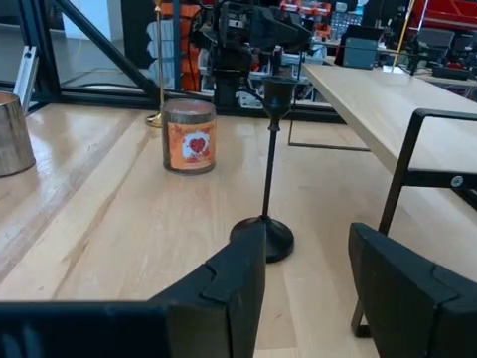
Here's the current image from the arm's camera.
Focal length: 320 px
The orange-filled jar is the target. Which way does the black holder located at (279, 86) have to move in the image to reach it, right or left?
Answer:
left
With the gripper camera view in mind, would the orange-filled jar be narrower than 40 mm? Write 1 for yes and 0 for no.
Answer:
0
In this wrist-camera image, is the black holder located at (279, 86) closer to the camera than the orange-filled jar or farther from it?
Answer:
closer
